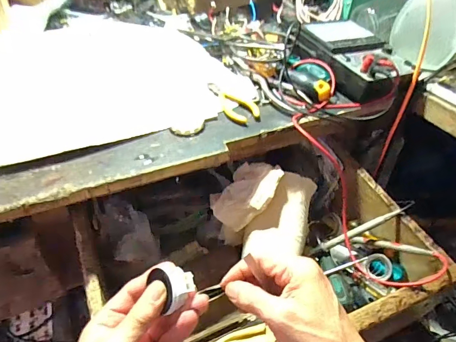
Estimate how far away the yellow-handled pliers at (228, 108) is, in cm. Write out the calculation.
Edge pixels: (209, 88), (260, 112)
Real size across the line of sight ≈ 7.5 cm
Apparent size = √((260 - 209)² + (112 - 88)²) = 56 px
Focal length ≈ 350 px
Depth = focal length · real size / apparent size = 350 · 7.5 / 56 = 46.9 cm
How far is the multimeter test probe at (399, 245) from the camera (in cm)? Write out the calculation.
Edge pixels: (351, 239), (436, 253)
Real size across the line of sight ≈ 11.2 cm
Apparent size = √((436 - 351)² + (253 - 239)²) = 86 px
Depth = focal length · real size / apparent size = 350 · 11.2 / 86 = 45.6 cm
